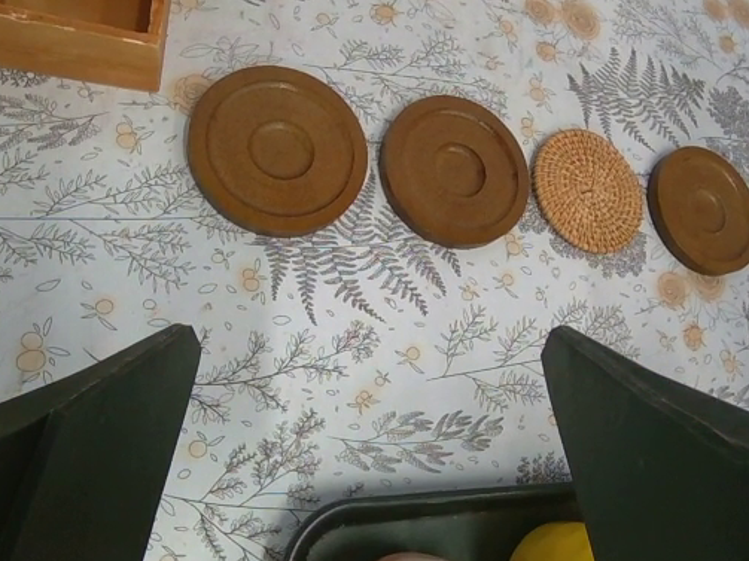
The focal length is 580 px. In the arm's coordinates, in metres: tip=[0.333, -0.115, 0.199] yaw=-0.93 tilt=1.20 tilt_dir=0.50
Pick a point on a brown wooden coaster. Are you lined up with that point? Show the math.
Brown wooden coaster: at (276, 140)
Spot straight below the gripper: (254, 396)
Gap right in the picture ≈ 0.002 m
Gap up in the picture ≈ 0.153 m
Picture right, in the arm's axes = (cos(yaw), sin(yaw)) = (cos(-0.93), sin(-0.93)) = (0.598, -0.802)
Picture up, in the arm's axes = (-sin(yaw), cos(yaw)) = (0.802, 0.598)
Move = gap right × picture right + gap up × picture up = 0.002 × (0.598, -0.802) + 0.153 × (0.802, 0.598) = (0.124, 0.090) m
Target = tip + move = (0.333, -0.115) + (0.124, 0.090) = (0.457, -0.025) m
Distance to move = √(0.124² + 0.090²) = 0.153 m
Lined up (within 0.02 m)? 0.153 ≥ 0.02, so no
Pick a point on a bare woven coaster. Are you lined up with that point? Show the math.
Bare woven coaster: at (585, 185)
Spot straight below the gripper: (254, 396)
Gap right in the picture ≈ 0.234 m
Gap up in the picture ≈ 0.161 m
Picture right, in the arm's axes = (cos(yaw), sin(yaw)) = (cos(-0.93), sin(-0.93)) = (0.598, -0.802)
Picture up, in the arm's axes = (-sin(yaw), cos(yaw)) = (0.802, 0.598)
Move = gap right × picture right + gap up × picture up = 0.234 × (0.598, -0.802) + 0.161 × (0.802, 0.598) = (0.269, -0.091) m
Target = tip + move = (0.333, -0.115) + (0.269, -0.091) = (0.602, -0.206) m
Distance to move = √(0.269² + (-0.091)²) = 0.284 m
Lined up (within 0.02 m)? 0.284 ≥ 0.02, so no
